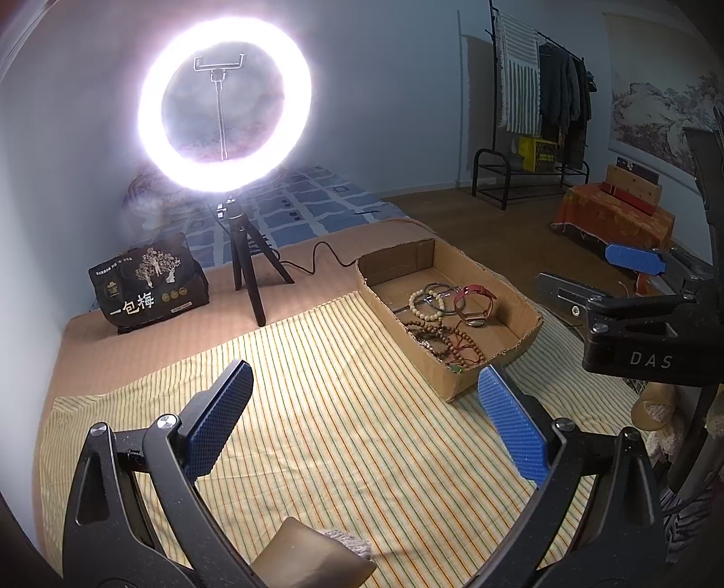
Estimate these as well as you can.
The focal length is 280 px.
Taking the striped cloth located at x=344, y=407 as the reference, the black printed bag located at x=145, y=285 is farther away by 105 mm.
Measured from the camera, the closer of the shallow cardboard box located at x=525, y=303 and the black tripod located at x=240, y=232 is the shallow cardboard box.
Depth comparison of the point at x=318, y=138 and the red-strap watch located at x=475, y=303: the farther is the point at x=318, y=138.
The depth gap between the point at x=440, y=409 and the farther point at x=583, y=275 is 762 mm.
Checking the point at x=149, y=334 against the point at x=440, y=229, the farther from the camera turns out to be the point at x=440, y=229.
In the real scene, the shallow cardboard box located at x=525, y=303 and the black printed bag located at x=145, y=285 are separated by 640 mm, point to point.
